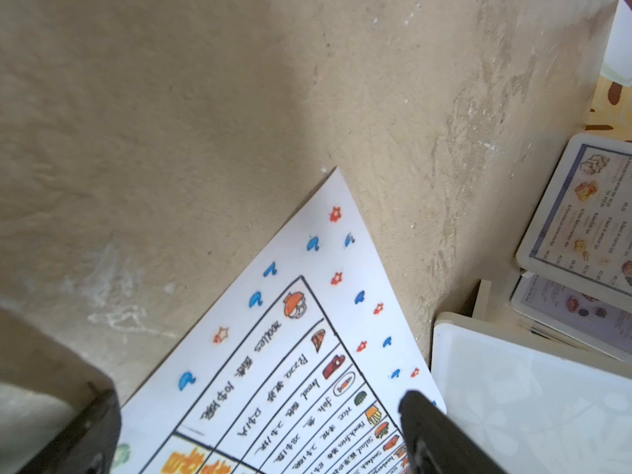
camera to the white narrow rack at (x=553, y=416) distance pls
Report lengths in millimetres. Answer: 282 mm.
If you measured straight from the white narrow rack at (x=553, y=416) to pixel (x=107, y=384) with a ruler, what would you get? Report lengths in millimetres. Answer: 320 mm.
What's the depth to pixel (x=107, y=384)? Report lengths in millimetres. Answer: 86 mm.
